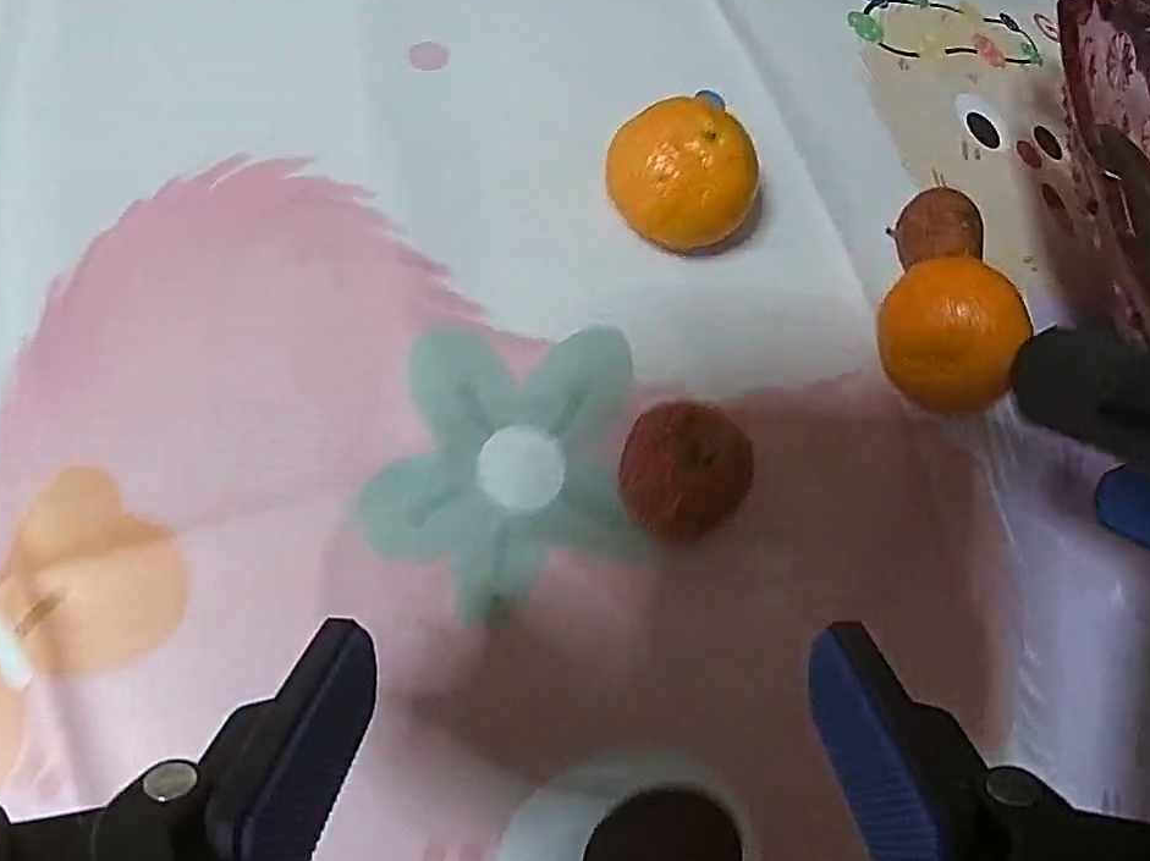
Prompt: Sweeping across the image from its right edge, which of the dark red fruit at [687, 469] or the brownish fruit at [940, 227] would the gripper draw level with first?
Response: the brownish fruit

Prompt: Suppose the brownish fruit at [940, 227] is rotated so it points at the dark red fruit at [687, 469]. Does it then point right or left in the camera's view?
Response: left

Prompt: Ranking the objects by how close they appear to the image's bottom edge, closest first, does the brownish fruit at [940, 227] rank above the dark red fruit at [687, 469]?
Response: no

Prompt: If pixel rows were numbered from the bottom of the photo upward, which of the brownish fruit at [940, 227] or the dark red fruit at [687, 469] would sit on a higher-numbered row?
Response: the brownish fruit

